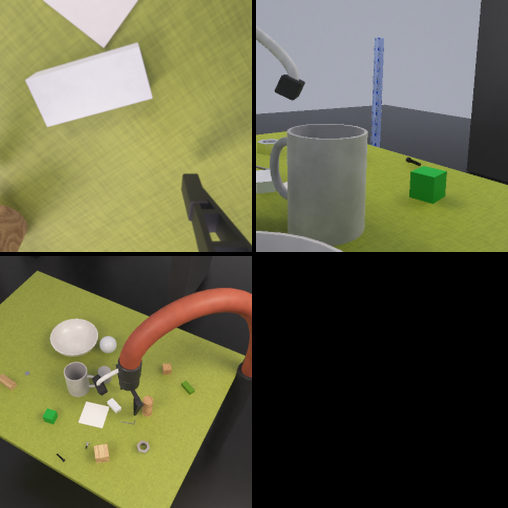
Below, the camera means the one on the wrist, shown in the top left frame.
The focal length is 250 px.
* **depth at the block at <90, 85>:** 4.5 inches
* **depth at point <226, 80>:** 5.0 inches
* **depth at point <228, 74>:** 5.0 inches
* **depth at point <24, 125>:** 5.5 inches
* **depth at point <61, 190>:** 6.2 inches
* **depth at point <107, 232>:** 6.8 inches
